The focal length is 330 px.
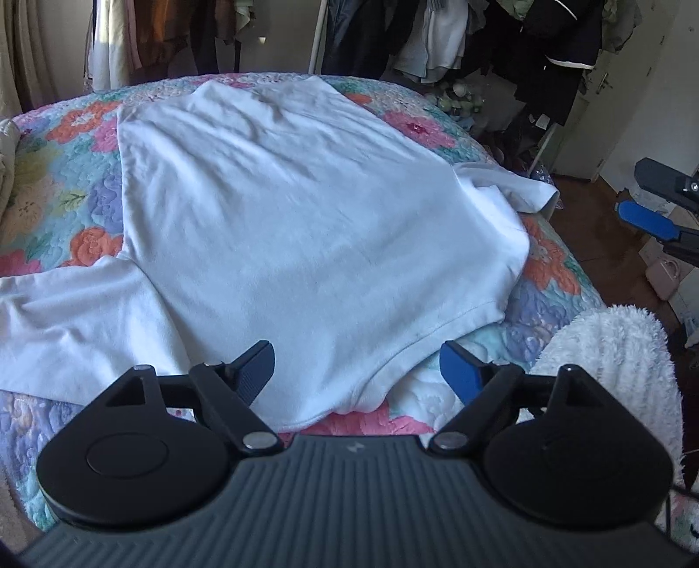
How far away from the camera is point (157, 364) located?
231 mm

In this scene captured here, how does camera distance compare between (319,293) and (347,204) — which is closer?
(319,293)

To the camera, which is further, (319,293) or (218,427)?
(319,293)

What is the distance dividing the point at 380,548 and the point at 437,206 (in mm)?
444

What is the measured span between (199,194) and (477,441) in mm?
406

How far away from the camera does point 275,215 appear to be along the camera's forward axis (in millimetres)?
380

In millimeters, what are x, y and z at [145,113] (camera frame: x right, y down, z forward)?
(-402, -304, 481)

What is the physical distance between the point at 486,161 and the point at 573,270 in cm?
29.0

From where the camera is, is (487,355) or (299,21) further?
(299,21)

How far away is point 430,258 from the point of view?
38.5 centimetres

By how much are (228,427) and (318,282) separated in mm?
270

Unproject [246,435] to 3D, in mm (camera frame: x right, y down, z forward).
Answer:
(-23, 36, 62)

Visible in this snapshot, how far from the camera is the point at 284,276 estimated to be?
327mm

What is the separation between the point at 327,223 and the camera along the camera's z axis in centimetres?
38.5

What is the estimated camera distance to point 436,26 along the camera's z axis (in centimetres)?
93.5

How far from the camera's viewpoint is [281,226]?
1.212 ft

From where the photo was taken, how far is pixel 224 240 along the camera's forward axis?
34.0 centimetres

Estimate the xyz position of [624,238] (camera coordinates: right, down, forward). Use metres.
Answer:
(2.359, -0.281, 2.092)

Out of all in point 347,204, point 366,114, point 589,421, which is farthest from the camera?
point 366,114

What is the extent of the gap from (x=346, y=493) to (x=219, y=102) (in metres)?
0.649

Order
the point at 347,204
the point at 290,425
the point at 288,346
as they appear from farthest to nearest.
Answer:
the point at 347,204
the point at 288,346
the point at 290,425

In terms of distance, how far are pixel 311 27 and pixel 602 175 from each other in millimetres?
3045

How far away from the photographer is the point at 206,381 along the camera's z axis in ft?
0.276
